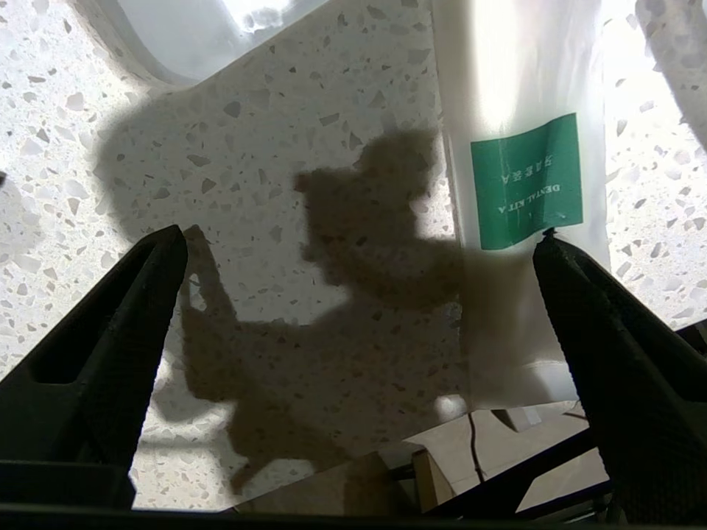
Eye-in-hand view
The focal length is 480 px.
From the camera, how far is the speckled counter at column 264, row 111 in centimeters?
12.2 cm
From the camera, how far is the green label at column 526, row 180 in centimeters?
12.4 cm
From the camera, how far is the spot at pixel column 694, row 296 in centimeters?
14.6 cm
